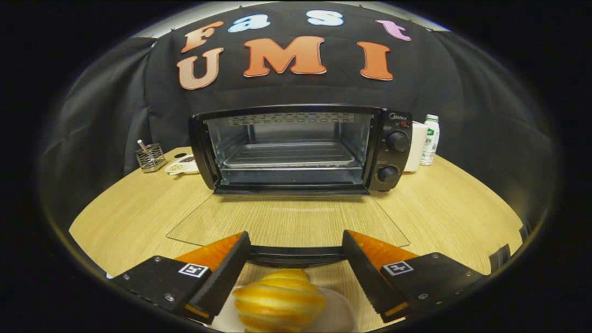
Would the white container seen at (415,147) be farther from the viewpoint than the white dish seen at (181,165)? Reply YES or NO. NO
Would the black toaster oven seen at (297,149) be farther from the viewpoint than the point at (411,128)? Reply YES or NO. YES
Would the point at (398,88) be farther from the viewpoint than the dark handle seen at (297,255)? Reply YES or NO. YES
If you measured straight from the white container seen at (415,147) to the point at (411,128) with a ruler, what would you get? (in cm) Somewhere around 16.2 cm.
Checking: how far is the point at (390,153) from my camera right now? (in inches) About 9.3 in.
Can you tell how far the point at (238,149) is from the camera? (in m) 0.376 m from the camera.
